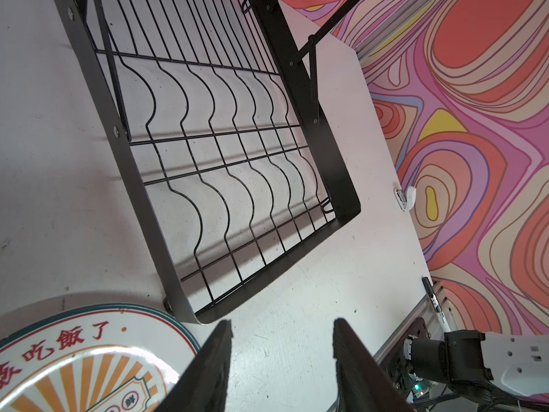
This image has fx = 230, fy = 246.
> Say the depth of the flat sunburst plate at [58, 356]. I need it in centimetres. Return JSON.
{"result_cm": 16.8}
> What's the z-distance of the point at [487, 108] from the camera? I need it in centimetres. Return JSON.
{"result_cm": 55.1}
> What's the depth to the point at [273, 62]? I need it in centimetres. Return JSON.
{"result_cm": 39.3}
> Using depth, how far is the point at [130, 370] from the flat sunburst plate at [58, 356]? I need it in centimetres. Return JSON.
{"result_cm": 4.9}
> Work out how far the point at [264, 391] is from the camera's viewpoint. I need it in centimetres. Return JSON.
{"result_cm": 26.0}
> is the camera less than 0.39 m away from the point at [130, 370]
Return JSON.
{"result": true}
